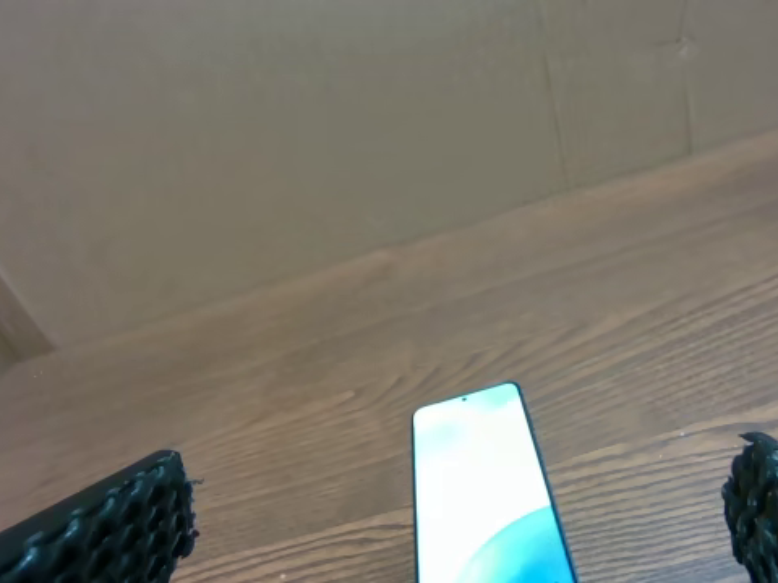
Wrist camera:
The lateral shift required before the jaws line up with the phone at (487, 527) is two centimetres right.
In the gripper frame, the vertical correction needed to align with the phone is sixteen centimetres down.
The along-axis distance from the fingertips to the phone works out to twelve centimetres.
